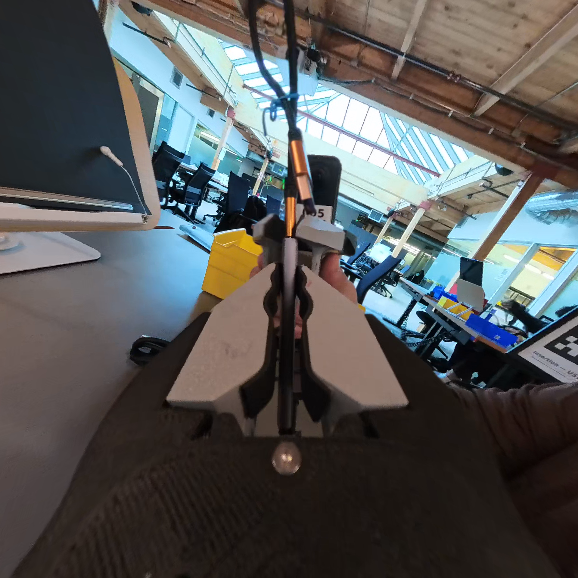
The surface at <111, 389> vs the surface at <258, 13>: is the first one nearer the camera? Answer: Yes.
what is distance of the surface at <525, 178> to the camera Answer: Roughly 11.9 feet from the viewpoint.
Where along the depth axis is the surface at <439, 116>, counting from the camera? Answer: Its depth is about 11.7 feet.
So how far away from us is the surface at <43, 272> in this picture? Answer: Approximately 1.0 feet.
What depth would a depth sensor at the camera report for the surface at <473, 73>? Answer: 10.1 feet, roughly.
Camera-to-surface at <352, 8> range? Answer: I'd say 9.9 feet.
